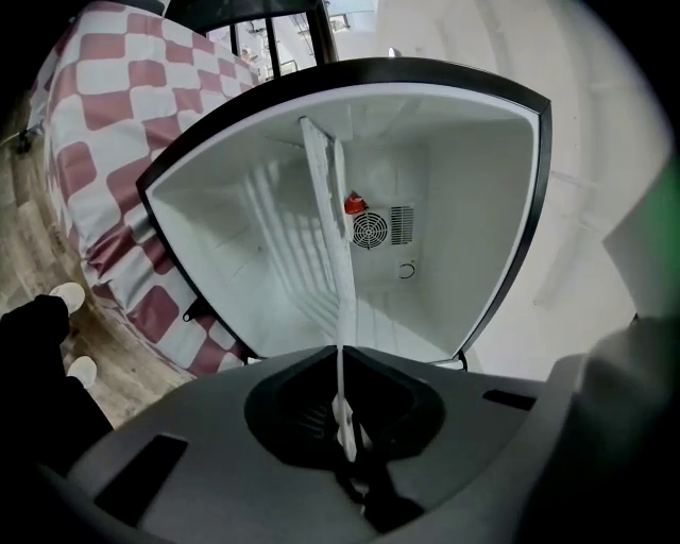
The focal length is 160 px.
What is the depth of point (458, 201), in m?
0.193
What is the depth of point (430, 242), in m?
0.307
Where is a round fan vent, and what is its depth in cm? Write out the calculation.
Position in the image: (369, 225)
Opposite edges: (370, 211), (370, 248)
Size in pixels = 248 − 211 = 37 px
True size ≈ 7.7 cm
Distance = focal length × true size ÷ size in pixels = 160 × 7.7 ÷ 37 = 33.3 cm
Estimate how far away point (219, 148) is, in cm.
11.2
